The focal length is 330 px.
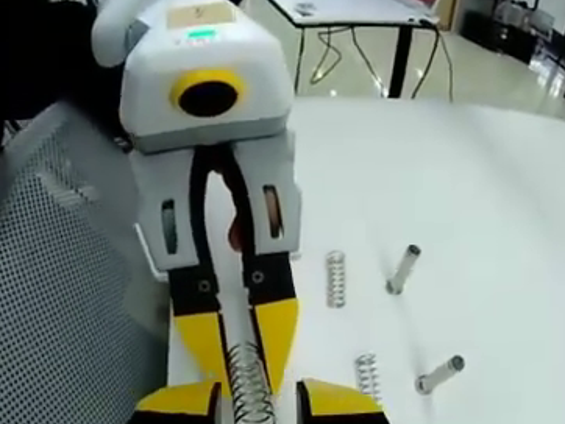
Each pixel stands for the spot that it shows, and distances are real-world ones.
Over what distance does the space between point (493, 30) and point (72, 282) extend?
4884 mm

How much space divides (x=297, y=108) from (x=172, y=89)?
421 mm

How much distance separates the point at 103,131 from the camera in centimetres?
26.4

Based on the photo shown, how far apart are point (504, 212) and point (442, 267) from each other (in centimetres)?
15.2

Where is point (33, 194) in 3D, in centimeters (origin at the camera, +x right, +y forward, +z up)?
(-17.1, 18.2, 1.7)

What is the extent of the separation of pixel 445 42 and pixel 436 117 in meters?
3.794

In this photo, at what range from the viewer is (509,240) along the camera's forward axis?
1.073 feet

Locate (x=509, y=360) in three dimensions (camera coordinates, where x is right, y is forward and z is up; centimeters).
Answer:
(21.4, 22.8, -12.8)

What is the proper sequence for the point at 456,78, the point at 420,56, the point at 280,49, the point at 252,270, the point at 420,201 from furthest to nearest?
1. the point at 420,56
2. the point at 456,78
3. the point at 420,201
4. the point at 252,270
5. the point at 280,49

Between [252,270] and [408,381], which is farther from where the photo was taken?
[408,381]

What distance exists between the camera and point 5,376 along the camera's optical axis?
0.399 feet

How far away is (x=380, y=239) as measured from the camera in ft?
1.066

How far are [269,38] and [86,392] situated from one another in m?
0.239

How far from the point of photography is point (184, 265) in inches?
5.71

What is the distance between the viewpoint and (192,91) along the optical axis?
10.6 cm

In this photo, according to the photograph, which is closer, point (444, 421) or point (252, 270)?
point (252, 270)

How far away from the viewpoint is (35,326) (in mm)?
157

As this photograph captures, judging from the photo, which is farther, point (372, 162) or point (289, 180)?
point (372, 162)

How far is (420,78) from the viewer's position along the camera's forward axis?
7.351 feet

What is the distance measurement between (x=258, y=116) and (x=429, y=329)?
231 mm

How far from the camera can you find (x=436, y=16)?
0.456 meters

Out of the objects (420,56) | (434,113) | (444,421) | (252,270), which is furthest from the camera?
(420,56)

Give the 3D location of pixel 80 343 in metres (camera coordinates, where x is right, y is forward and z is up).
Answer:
(-0.141, 0.187, -0.091)
